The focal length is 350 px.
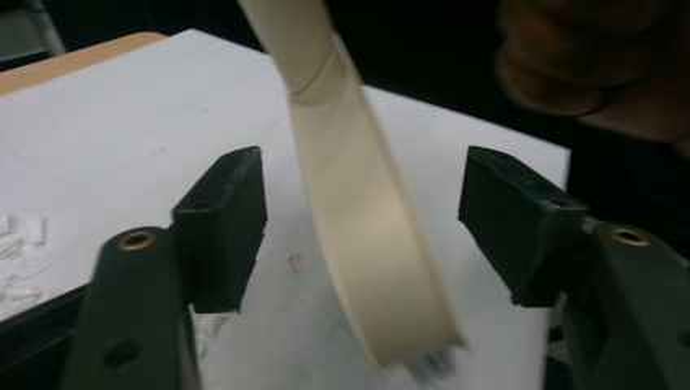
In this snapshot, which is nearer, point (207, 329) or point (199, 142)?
point (207, 329)

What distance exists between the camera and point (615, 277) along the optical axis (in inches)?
2.54

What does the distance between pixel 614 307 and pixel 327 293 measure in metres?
0.17

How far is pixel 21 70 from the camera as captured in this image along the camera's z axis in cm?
41.2

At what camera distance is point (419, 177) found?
11.95 inches

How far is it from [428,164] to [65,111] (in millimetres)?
340

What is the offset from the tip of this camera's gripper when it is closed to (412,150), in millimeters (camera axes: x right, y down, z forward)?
(59, -38, 225)

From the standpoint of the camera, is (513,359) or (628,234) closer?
(628,234)

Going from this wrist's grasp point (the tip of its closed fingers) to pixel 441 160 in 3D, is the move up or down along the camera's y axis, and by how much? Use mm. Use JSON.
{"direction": "up", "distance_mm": 28}

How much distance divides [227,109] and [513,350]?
1.036 ft

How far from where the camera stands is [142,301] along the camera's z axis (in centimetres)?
5.8

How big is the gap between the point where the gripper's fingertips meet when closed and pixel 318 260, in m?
0.13

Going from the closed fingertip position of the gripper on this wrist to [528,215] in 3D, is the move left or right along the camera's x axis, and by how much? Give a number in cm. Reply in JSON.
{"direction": "right", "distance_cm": 3.8}

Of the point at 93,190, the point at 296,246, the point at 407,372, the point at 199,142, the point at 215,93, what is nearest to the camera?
the point at 407,372

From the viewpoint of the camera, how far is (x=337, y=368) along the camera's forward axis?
18.1 centimetres

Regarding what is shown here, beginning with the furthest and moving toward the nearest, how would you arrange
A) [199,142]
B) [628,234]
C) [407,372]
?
[199,142] → [407,372] → [628,234]

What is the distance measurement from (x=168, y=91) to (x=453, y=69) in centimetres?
44.3

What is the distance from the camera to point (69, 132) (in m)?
0.30

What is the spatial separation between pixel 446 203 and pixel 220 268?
0.23m

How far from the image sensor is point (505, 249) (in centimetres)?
9.2

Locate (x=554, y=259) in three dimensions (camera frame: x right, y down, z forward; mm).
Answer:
(47, 14, 80)

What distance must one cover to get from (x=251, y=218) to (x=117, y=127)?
0.29 m

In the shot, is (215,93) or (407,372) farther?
(215,93)

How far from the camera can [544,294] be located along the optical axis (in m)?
0.08

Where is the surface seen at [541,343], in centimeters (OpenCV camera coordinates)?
(11.2, 8.5, 20.1)

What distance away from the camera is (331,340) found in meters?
0.19

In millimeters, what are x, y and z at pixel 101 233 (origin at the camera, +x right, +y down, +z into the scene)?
(-160, 25, 230)
